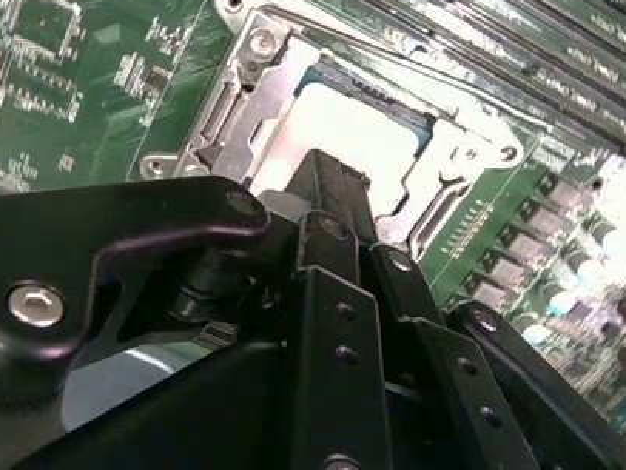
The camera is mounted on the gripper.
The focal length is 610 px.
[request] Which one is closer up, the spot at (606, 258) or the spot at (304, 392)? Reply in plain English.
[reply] Weighing the spot at (606, 258) against the spot at (304, 392) for camera distance, the nearer is the spot at (304, 392).
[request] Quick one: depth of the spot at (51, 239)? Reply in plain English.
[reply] Looking through the camera, the spot at (51, 239) is about 81 mm away.
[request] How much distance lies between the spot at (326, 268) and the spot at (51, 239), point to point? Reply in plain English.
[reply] The distance of the spot at (326, 268) from the spot at (51, 239) is about 50 mm.
